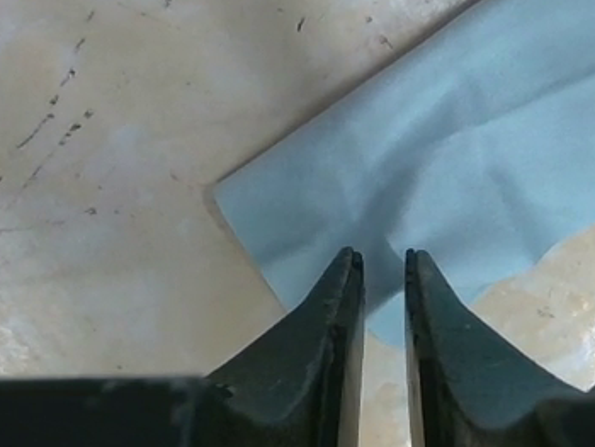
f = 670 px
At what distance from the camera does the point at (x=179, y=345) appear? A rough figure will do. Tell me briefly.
The depth at the point at (x=179, y=345) is 6 inches.

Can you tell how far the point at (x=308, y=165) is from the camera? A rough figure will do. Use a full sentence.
From where the picture was taken, the point at (x=308, y=165) is about 6 inches away.

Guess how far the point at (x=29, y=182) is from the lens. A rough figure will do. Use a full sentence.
From the viewpoint of this photo, the point at (x=29, y=182) is 6 inches away.

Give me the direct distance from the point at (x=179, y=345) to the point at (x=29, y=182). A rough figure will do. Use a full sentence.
Between the point at (x=179, y=345) and the point at (x=29, y=182), the distance is 2 inches.

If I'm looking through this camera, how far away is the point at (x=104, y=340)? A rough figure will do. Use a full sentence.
From the lens, the point at (x=104, y=340) is about 6 inches away.

